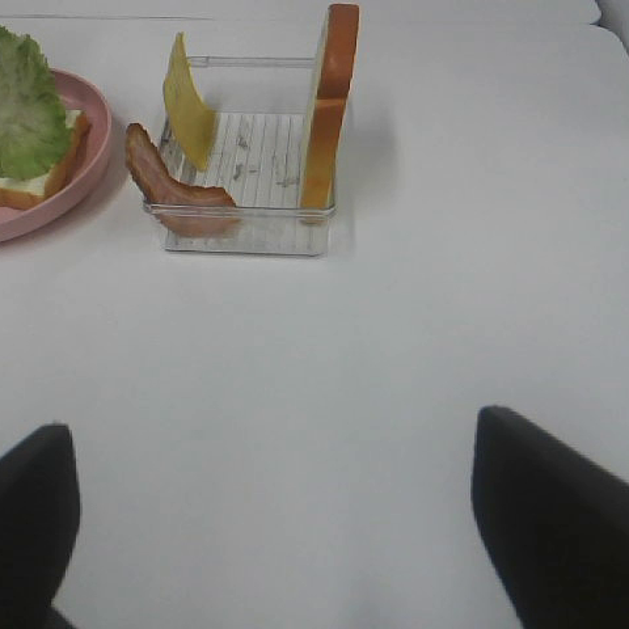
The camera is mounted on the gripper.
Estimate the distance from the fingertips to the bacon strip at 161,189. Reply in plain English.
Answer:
The gap between the jaw tips and the bacon strip at 161,189 is about 35.1 cm.
